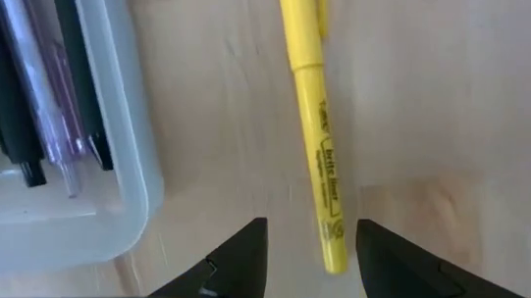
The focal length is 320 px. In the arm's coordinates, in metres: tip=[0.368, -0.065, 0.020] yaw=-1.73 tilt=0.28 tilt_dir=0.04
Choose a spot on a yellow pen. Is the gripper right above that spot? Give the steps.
Yellow pen: at (317, 153)
Spot straight below the gripper: (312, 227)
Offset right in the image ≈ 0.002 m
Offset up in the image ≈ 0.027 m
Image right, in the arm's axes = (cos(yaw), sin(yaw)) = (cos(-1.73), sin(-1.73)) = (-0.159, -0.987)
Image up, in the arm's axes = (-sin(yaw), cos(yaw)) = (0.987, -0.159)
Move = offset right × image right + offset up × image up = 0.002 × (-0.159, -0.987) + 0.027 × (0.987, -0.159) = (0.026, -0.006) m
Target = tip + move = (0.368, -0.065) + (0.026, -0.006) = (0.394, -0.071) m
Length of the move = √(0.026² + (-0.006)²) = 0.027 m
Lined up (within 0.02 m)? 0.027 ≥ 0.02, so no
